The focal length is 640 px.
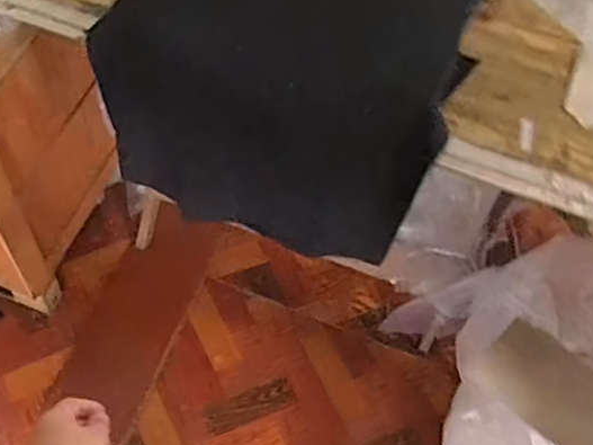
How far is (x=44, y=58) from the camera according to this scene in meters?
1.08

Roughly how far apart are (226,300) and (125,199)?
34.0 centimetres

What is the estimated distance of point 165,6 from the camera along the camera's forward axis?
93.7 centimetres

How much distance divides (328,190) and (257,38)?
0.24m

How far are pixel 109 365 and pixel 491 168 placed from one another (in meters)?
1.01

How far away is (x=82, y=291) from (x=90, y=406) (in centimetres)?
92.1

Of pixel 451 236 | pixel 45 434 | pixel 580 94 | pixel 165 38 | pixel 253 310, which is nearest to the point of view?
pixel 45 434

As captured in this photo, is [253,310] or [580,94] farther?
[253,310]

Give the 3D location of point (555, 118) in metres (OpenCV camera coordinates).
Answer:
(0.336, -0.126, 0.933)

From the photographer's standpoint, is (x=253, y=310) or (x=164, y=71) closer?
(x=164, y=71)

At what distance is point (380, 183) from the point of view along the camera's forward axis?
969mm

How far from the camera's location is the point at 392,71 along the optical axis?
93.3cm

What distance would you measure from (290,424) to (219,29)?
0.82 meters

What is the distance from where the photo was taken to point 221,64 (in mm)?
969

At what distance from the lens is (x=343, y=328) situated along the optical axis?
59.93 inches

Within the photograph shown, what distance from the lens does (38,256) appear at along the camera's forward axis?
1.27 m

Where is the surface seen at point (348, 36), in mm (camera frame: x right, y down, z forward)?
(63, -242, 941)

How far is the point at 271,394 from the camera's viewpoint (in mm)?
1376

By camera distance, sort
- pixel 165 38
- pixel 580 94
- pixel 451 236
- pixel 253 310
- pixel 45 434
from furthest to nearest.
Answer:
pixel 253 310, pixel 451 236, pixel 580 94, pixel 165 38, pixel 45 434

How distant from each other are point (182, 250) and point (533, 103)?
0.89m

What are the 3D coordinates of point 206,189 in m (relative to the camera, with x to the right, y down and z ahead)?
(-0.145, -0.046, 1.009)

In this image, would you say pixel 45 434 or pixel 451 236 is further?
pixel 451 236

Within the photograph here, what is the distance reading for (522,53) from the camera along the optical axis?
0.99 metres
